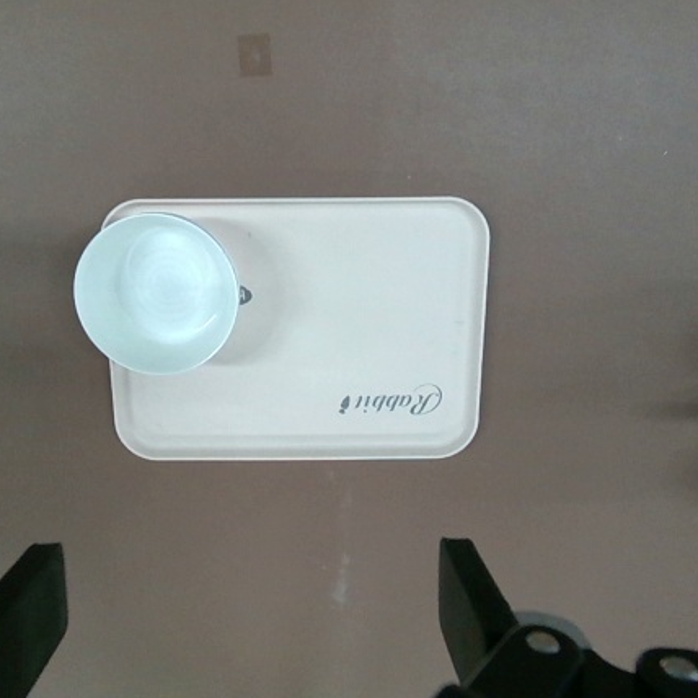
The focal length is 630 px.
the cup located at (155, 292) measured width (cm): 12
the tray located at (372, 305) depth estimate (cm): 52
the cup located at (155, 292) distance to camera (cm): 50
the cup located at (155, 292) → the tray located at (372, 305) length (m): 0.17
